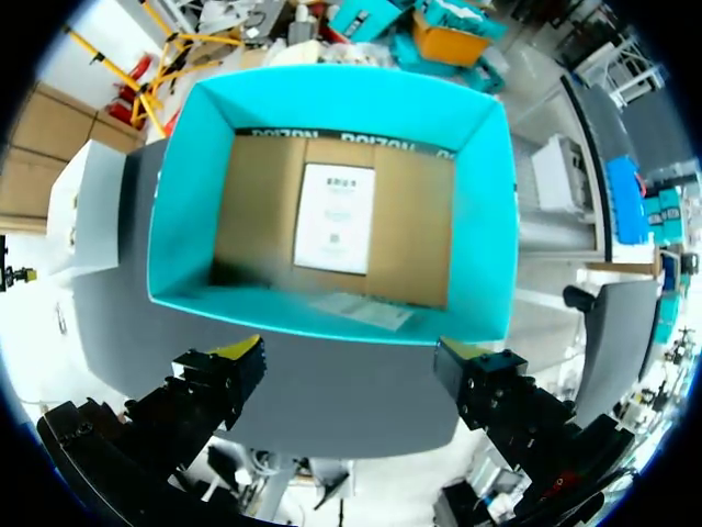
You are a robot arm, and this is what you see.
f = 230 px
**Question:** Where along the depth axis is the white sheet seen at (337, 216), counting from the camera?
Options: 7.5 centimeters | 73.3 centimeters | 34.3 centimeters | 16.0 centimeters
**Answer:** 34.3 centimeters

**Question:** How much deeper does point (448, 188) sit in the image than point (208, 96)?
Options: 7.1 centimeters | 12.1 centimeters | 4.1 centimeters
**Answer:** 12.1 centimeters

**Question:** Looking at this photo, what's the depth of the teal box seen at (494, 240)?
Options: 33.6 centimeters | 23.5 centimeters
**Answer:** 23.5 centimeters

